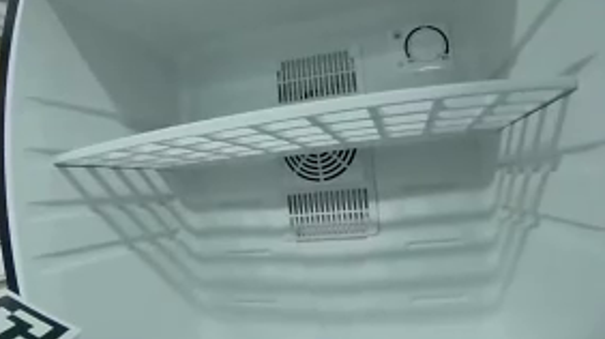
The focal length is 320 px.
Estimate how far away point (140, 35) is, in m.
0.278
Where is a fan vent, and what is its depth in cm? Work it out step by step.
Location: (320, 166)
Edges: (291, 170), (353, 164)
Size in pixels = √((353 − 291)² + (170 − 164)²) = 62 px
Real size ≈ 6.5 cm
Distance from the camera = focal length × real size ÷ size in pixels = 320 × 6.5 ÷ 62 = 33.5 cm
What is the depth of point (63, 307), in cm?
19.8
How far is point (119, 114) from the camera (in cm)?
27.1
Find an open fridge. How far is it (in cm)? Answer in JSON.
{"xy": [168, 5], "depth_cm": 24.7}
